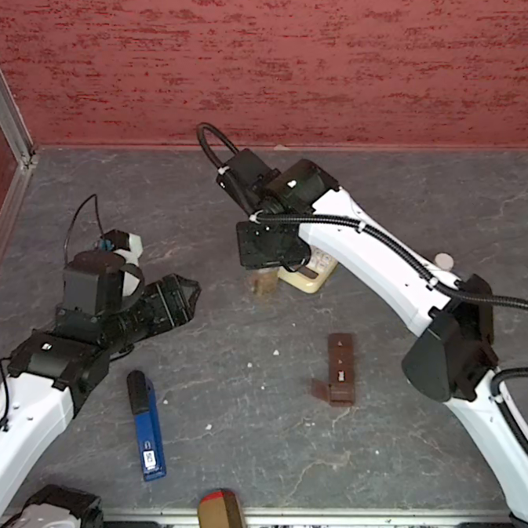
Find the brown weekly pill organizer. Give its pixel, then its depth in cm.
(339, 388), 89.2 cm
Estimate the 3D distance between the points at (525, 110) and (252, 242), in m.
0.712
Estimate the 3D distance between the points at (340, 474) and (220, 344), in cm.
27.6
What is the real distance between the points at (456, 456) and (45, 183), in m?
0.920
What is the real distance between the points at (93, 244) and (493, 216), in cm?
78.5
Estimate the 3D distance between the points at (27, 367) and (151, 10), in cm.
67.6
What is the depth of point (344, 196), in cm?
65.2
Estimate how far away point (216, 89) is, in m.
1.144
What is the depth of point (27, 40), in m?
1.065
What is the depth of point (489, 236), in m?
1.104
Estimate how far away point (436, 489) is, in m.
0.817
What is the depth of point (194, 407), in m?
0.892
